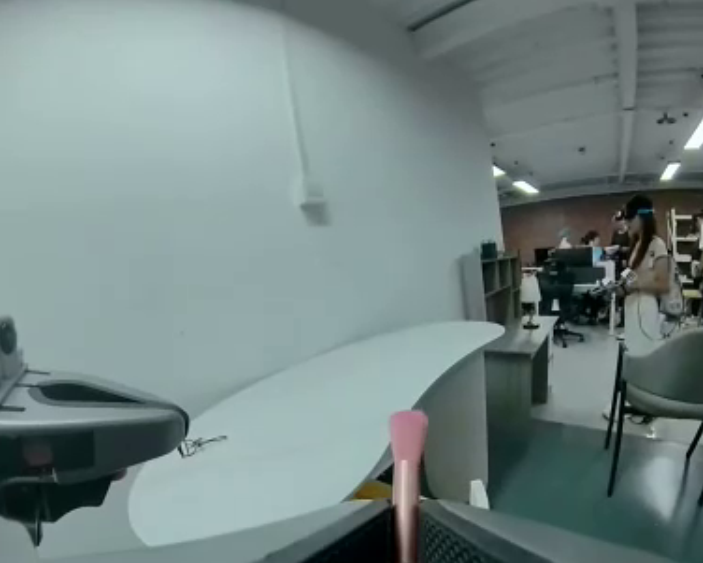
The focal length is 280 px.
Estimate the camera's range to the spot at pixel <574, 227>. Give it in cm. 389.1 cm
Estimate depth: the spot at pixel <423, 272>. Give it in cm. 151.6 cm
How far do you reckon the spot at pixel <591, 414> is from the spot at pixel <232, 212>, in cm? 245.0 cm
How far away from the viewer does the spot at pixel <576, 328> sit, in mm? 3500 mm
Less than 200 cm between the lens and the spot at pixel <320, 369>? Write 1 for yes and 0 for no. 1
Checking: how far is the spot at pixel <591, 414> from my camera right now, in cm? 144.7 cm
